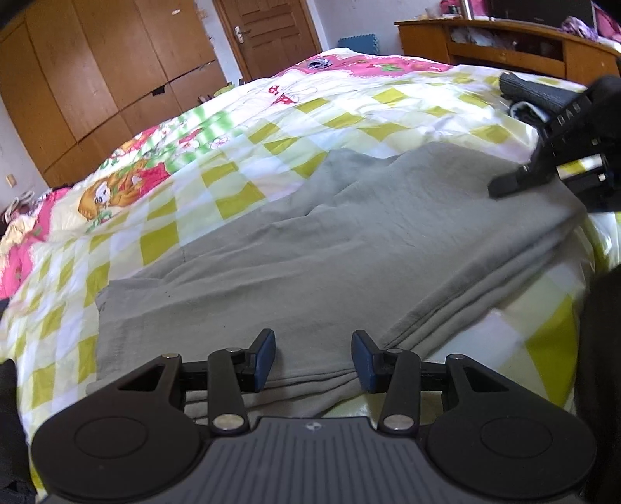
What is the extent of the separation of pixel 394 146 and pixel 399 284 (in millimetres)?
224

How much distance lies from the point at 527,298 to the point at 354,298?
11.2cm

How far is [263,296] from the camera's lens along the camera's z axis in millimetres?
192

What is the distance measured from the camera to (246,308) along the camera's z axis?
186 millimetres

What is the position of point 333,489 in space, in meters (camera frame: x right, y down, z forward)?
(0.004, 0.041, 0.040)

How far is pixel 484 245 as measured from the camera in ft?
0.553

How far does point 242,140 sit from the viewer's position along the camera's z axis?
51.7 centimetres

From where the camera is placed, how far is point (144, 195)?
0.496 m

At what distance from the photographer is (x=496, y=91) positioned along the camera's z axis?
0.401m

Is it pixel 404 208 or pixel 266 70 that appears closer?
pixel 404 208

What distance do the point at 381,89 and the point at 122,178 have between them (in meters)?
0.649

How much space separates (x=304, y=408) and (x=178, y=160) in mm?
573

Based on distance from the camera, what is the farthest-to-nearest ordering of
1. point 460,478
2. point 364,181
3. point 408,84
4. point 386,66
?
point 386,66 > point 408,84 > point 364,181 > point 460,478

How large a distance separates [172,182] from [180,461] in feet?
1.715

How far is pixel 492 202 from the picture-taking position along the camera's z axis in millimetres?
198

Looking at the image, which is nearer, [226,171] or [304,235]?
[304,235]

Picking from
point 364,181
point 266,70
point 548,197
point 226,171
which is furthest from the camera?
point 266,70

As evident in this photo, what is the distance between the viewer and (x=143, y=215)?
417 millimetres

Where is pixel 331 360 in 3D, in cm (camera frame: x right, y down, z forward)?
(1.1, 5.0, 14.4)

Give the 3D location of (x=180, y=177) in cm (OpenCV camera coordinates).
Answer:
(-23.9, -16.0, 47.0)

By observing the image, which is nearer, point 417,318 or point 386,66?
point 417,318

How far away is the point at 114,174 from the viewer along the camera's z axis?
24.82 inches

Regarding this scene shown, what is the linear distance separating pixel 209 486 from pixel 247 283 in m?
0.169
